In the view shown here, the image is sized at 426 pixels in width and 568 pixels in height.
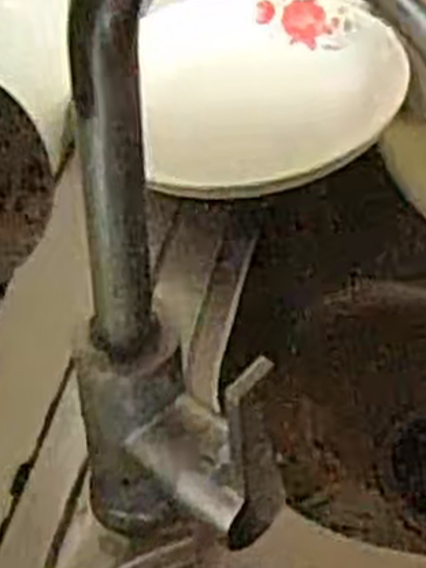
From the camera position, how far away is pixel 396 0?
217mm

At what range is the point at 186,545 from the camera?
47.8 cm

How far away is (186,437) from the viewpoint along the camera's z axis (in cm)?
42.5

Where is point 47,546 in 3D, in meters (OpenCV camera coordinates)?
(-0.074, 0.115, 0.478)

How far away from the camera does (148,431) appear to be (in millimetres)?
425

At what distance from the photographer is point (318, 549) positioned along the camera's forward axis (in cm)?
48.4

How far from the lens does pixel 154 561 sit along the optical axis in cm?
47.6

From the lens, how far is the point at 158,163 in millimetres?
611

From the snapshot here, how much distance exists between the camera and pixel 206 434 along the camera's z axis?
425mm

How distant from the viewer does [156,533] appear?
480mm
